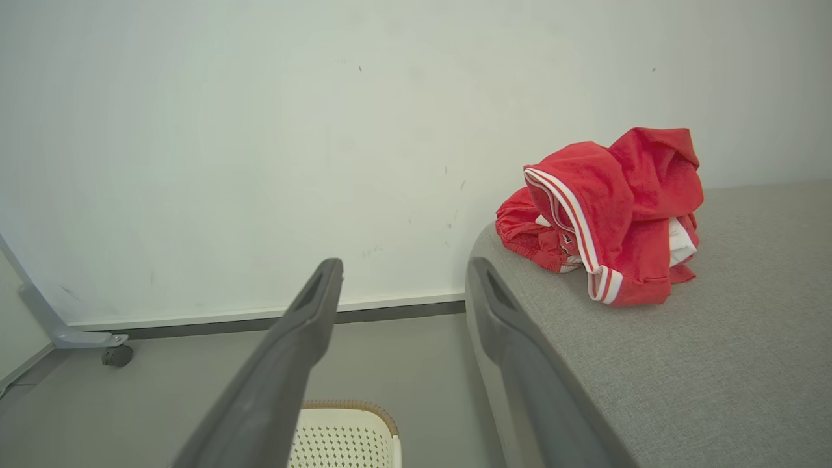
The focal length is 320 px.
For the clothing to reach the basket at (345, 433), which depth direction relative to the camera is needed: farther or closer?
Farther.
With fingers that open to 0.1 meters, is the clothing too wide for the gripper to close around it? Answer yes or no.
Yes.
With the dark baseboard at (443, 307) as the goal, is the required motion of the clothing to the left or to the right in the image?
Left.
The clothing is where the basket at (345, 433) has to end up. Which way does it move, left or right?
Right.
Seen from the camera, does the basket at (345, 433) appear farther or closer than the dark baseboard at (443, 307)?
Closer.
